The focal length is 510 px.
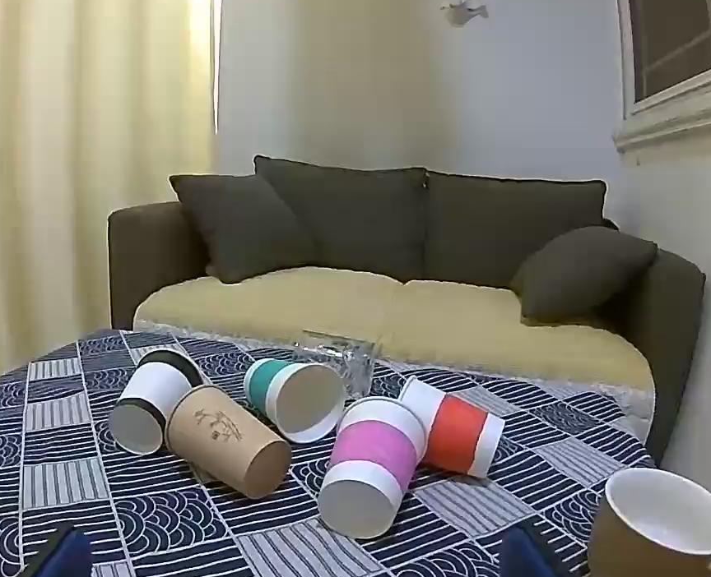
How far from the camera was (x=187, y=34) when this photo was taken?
1.641 metres

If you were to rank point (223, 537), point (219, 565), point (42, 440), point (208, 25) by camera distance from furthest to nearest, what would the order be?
point (208, 25)
point (42, 440)
point (223, 537)
point (219, 565)

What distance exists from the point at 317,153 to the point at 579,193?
0.854 metres

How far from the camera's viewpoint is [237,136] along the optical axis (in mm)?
1755

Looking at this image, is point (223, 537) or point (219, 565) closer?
point (219, 565)

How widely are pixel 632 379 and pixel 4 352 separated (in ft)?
4.549

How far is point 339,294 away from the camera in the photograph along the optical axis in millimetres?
1182

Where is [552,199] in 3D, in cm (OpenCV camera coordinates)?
(56.0, -27.1, 135.5)

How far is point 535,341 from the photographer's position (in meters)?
0.945

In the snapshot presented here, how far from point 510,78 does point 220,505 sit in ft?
5.097

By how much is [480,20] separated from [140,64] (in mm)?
1088

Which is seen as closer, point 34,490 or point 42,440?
point 34,490

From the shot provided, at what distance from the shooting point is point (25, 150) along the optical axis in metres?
1.009

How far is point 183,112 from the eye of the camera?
66.62 inches

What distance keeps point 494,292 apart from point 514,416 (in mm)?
795

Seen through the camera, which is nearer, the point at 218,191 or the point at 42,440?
the point at 42,440

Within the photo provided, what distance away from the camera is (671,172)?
1.054m

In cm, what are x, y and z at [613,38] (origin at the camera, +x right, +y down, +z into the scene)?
(85.6, -86.2, 136.3)

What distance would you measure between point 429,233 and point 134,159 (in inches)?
36.50

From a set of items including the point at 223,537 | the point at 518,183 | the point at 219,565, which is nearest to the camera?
the point at 219,565

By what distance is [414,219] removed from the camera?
148.8 centimetres

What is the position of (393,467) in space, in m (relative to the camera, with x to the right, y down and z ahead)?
(0.027, 0.119, 0.324)

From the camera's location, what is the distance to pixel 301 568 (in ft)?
0.911
